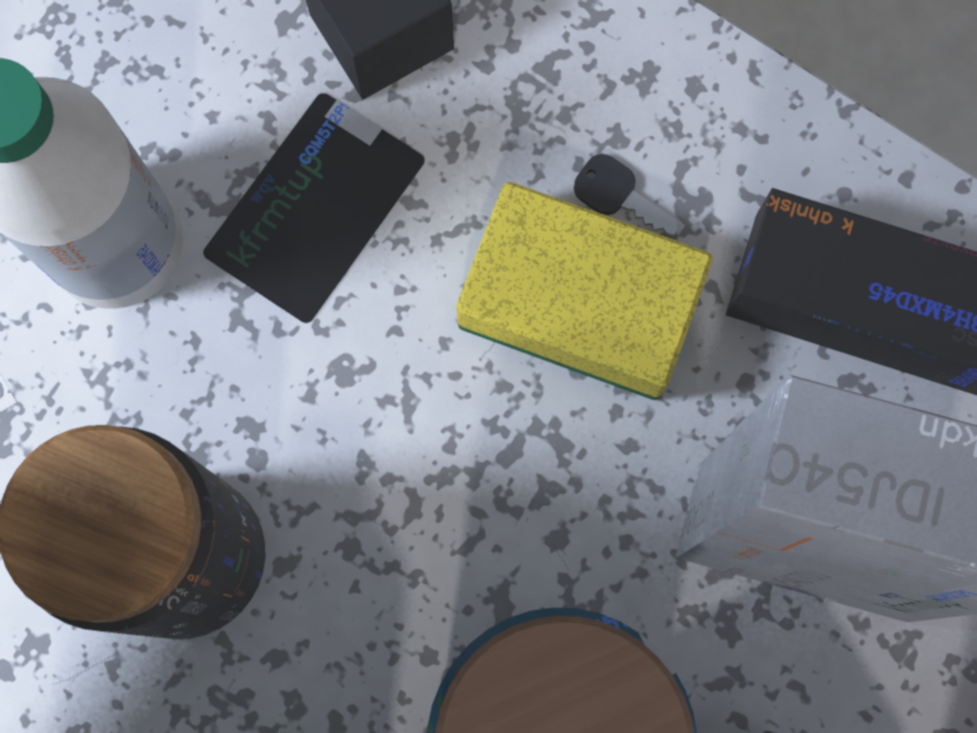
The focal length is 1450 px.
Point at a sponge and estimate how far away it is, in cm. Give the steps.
Pixel: (582, 290)
Edges: (476, 253), (688, 329)
Apparent span = sqrt((688 - 476)**2 + (329 - 253)**2) = 225 px
Real span ~ 8.6 cm
Distance from the camera = focal length * real span / apparent span = 1450 * 8.6 / 225 = 55.4 cm
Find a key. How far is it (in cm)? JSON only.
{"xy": [617, 193], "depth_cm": 59.2}
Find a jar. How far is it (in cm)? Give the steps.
Pixel: (129, 535)
Edges: (122, 633), (143, 430)
Apparent span = sqrt((143 - 122)**2 + (633 - 430)**2) = 204 px
Real span ~ 6.3 cm
Distance from the camera = focal length * real span / apparent span = 1450 * 6.3 / 204 = 44.8 cm
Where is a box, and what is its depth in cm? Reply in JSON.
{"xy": [842, 503], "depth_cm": 39.1}
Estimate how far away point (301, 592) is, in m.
0.563
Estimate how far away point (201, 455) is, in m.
0.574
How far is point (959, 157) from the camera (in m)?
1.509
